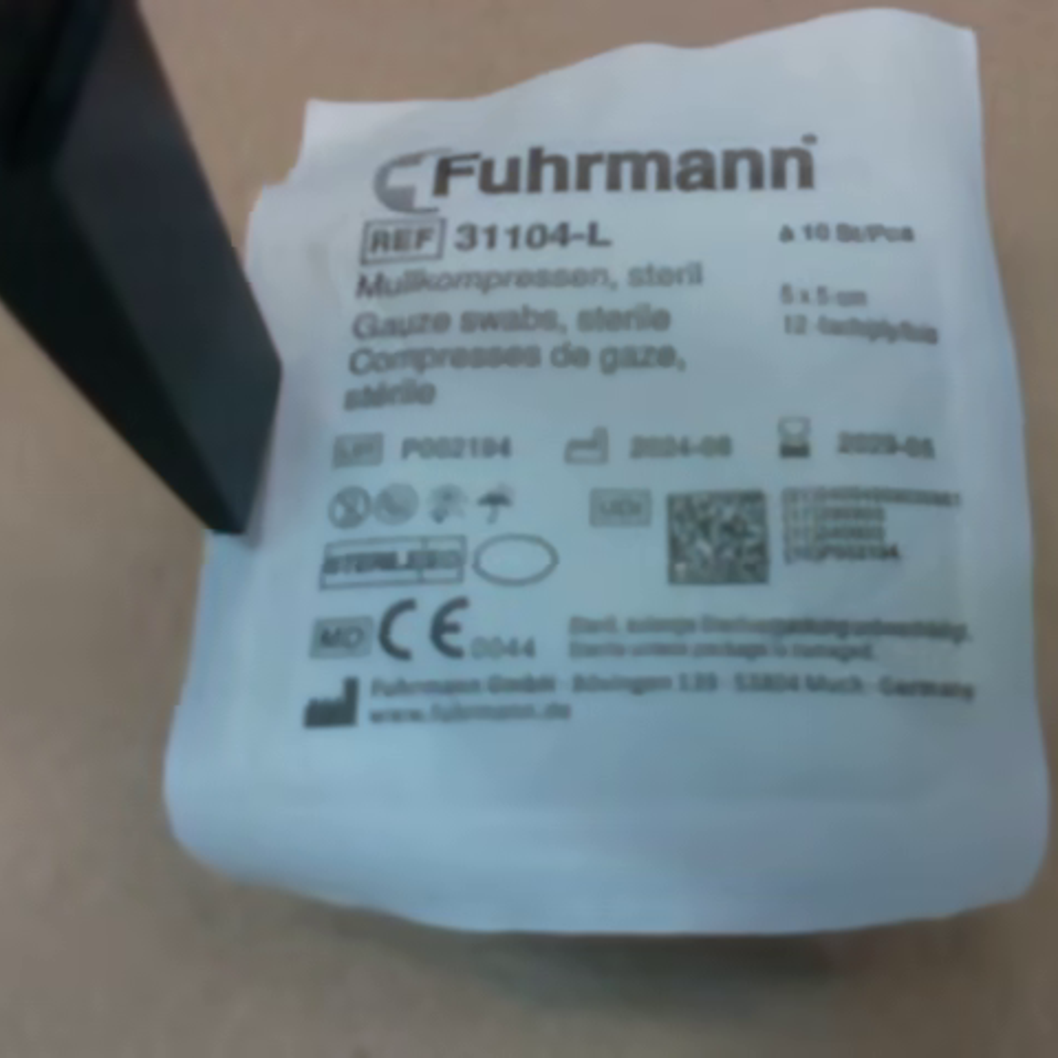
the white sachet width estimate - 6.8 cm
distance from camera to the white sachet - 11.7 cm
